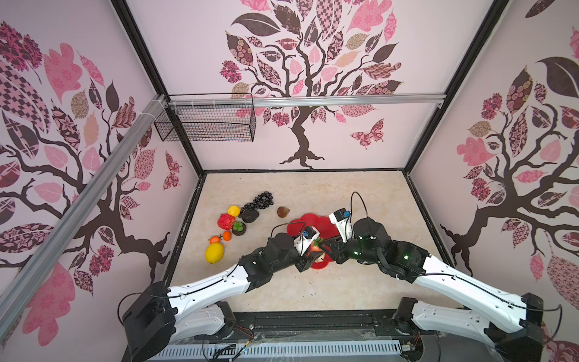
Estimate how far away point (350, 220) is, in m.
0.620
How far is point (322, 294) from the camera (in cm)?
82.9
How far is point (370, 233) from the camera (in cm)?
50.9
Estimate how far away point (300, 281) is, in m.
0.855
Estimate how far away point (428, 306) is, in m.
0.620
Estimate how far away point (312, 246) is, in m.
0.722
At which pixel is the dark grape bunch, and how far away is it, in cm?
(264, 200), 105.8 cm
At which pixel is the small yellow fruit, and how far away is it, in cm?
(234, 210), 101.1 cm
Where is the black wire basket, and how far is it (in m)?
(178, 123), 1.002 m
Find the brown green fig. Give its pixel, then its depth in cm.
(282, 211), 101.6 cm
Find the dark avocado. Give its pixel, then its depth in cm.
(249, 216), 98.5 cm
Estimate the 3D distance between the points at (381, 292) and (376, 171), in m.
0.648
